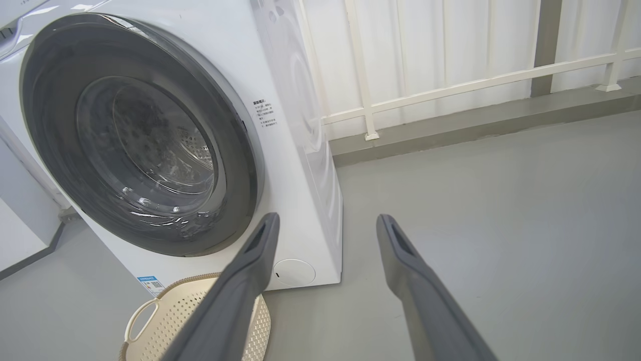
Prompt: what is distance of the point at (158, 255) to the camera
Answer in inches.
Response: 23.9 in

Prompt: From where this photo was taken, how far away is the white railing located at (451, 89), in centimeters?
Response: 108.5 cm

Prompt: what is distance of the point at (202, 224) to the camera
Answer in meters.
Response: 0.504 m

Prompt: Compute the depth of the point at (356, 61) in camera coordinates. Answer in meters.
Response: 1.025 m

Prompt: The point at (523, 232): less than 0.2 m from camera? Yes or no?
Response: no

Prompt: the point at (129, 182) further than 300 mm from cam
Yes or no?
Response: yes

